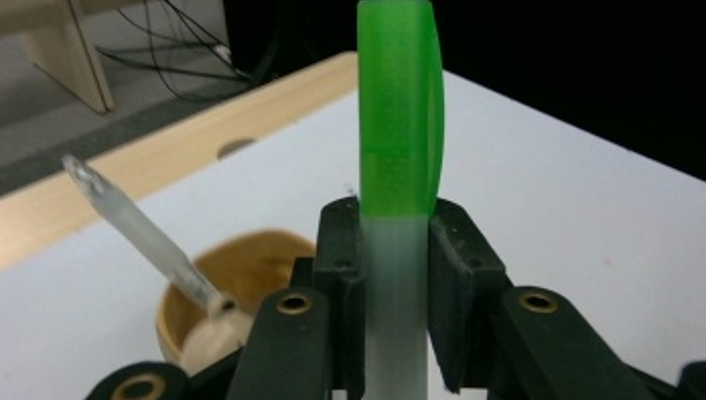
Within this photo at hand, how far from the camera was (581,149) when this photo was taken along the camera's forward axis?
41.3 centimetres

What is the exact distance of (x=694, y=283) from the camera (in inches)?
11.94

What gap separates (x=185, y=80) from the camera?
6.010 feet

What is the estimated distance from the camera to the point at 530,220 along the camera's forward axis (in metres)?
0.338

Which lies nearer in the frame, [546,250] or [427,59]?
[427,59]

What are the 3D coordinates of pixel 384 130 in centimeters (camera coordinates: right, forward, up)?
(0.6, 7.8, 1.2)

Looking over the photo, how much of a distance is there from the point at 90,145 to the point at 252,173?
1.395 m

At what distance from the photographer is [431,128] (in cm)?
7.8

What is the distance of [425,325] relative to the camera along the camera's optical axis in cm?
8.6

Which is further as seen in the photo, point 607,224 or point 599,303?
point 607,224

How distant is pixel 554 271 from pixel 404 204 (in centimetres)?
26.1

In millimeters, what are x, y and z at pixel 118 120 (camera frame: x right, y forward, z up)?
(-853, 1590, 289)

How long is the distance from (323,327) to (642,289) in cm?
30.9

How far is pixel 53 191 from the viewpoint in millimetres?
351

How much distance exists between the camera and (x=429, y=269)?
87 millimetres

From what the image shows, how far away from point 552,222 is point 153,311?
0.288 metres

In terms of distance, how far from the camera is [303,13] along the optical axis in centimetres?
124.7

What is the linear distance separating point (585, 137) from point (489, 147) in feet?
0.343

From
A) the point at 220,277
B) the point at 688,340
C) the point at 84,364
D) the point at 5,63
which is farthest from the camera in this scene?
the point at 5,63

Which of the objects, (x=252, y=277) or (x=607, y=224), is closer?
(x=252, y=277)

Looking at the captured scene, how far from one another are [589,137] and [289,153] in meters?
0.292

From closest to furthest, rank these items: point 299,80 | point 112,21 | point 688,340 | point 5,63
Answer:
point 688,340 → point 299,80 → point 5,63 → point 112,21

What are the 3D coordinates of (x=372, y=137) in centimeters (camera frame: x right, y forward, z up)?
(0.4, 8.0, 1.1)
